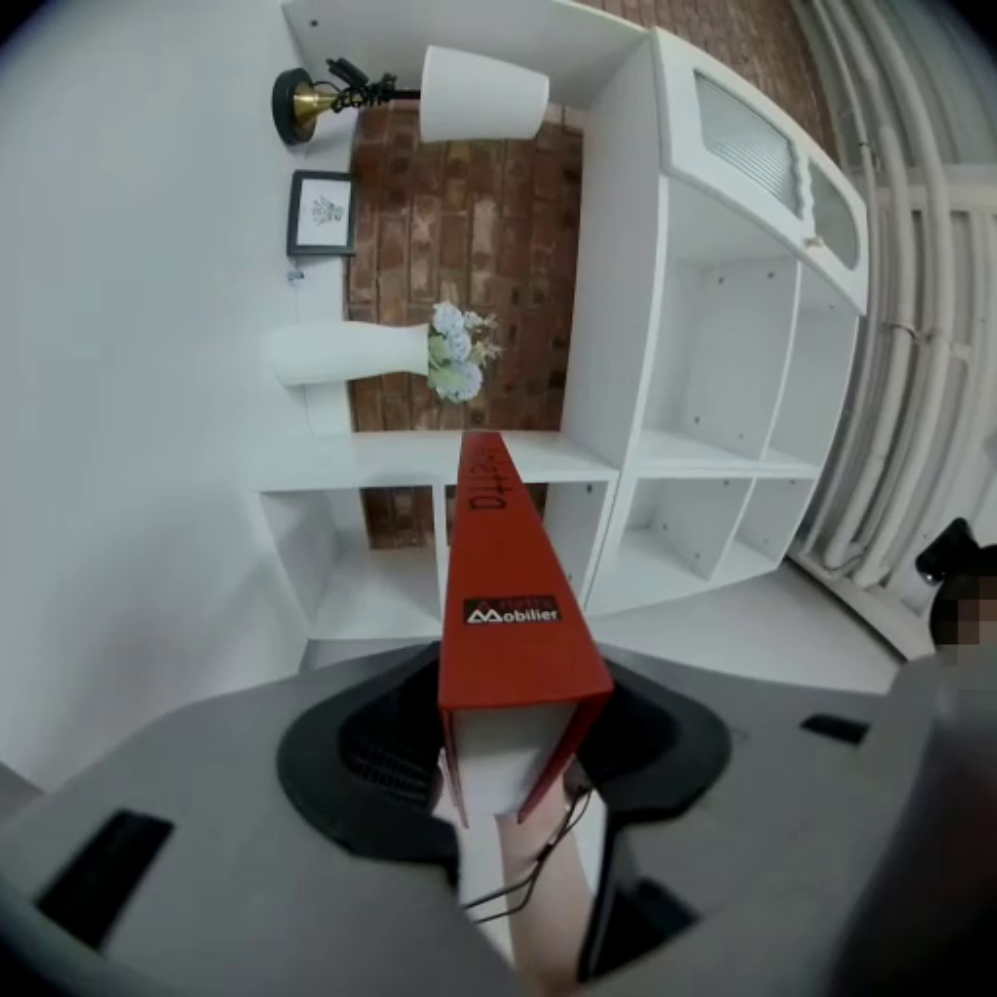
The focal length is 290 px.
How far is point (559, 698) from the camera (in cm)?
6.5
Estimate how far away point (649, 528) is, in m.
0.776
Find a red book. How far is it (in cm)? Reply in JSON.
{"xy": [524, 676], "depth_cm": 7.1}
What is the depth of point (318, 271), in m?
0.374
